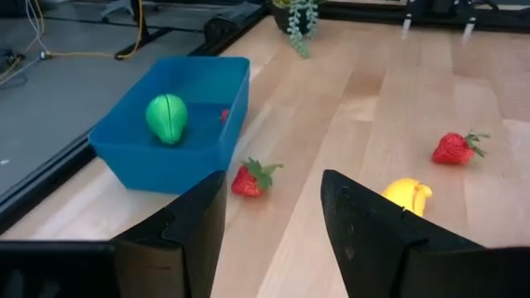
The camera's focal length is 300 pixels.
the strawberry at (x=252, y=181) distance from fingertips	0.167 meters.
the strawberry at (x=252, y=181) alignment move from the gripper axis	Left 0.007 meters and down 0.079 meters.
